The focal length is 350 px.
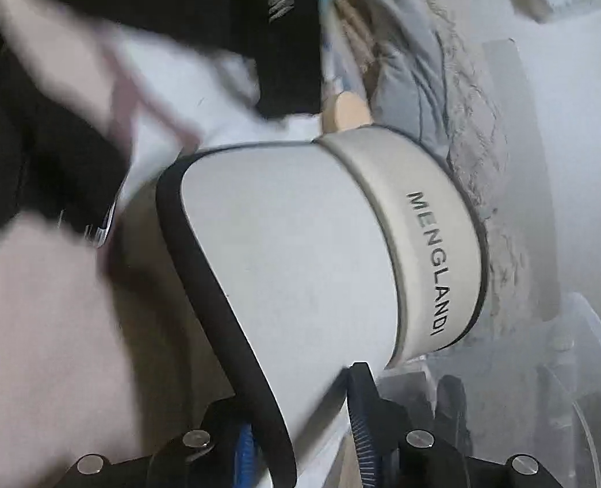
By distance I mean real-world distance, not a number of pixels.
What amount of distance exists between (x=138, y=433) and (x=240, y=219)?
78mm

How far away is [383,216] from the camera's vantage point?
13.5 cm

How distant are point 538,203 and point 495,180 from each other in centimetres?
49.1

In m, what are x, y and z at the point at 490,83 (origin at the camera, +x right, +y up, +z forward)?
(0.413, 0.367, 0.646)

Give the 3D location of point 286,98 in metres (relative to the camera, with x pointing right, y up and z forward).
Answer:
(-0.008, 0.083, 0.190)

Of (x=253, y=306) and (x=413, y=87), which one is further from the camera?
(x=413, y=87)

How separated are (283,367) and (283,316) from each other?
1.4cm

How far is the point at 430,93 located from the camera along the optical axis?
0.57 meters

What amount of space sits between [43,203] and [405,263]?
0.13 m

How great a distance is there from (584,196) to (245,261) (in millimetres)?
1219

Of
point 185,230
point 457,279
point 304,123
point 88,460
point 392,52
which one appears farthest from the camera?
point 392,52

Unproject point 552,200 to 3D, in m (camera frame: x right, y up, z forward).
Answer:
(0.803, 0.163, 0.925)

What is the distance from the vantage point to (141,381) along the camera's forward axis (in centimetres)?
10.4

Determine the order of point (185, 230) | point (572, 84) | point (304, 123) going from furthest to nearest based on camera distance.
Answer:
point (572, 84)
point (304, 123)
point (185, 230)

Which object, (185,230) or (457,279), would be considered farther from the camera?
(457,279)

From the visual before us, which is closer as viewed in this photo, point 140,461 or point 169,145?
point 140,461

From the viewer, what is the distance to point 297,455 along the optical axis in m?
0.09

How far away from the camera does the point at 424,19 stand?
0.53m

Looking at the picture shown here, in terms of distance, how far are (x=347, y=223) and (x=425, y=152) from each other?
0.07m

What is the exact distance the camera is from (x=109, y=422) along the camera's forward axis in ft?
0.29

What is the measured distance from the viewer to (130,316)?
10.9 centimetres

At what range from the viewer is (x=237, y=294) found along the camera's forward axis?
9.6cm

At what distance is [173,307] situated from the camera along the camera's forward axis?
12.6 cm
